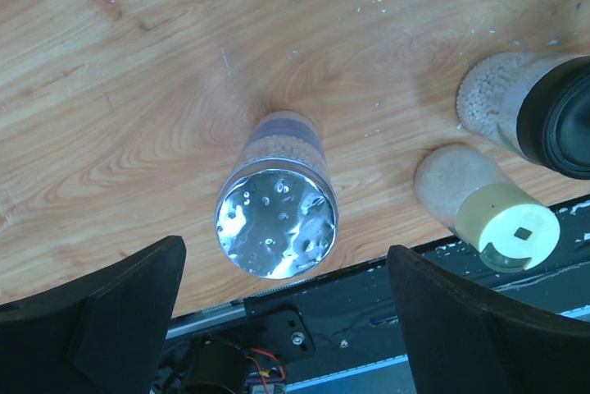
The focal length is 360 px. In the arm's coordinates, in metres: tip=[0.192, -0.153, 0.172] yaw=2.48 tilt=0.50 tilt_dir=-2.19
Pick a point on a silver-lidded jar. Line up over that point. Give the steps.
Silver-lidded jar: pixel (275, 217)
Going straight down, the gripper lands at: (285, 231)
Gap right in the picture ≈ -0.004 m
Gap up in the picture ≈ 0.006 m
Picture right, in the arm's axes = (cos(yaw), sin(yaw)) = (cos(2.48), sin(2.48)) = (-0.789, 0.614)
Picture up, in the arm's axes = (-sin(yaw), cos(yaw)) = (-0.614, -0.789)
Move = gap right × picture right + gap up × picture up = -0.004 × (-0.789, 0.614) + 0.006 × (-0.614, -0.789) = (-0.001, -0.007) m
Goal = tip + move = (0.192, -0.153) + (-0.001, -0.007) = (0.191, -0.160) m
Distance to move = √((-0.001)² + (-0.007)²) = 0.007 m
Already lined up (within 0.02 m)? 0.007 < 0.02, so yes
